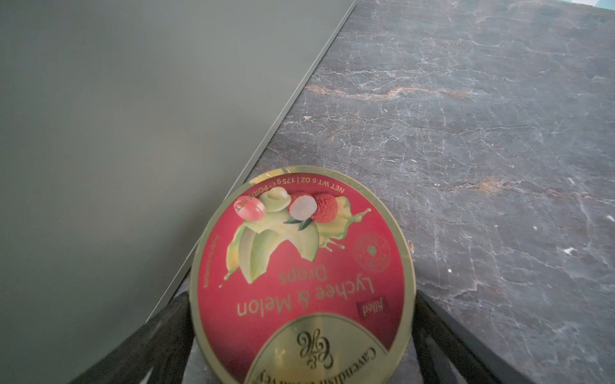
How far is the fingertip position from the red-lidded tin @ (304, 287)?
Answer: 0.5 inches
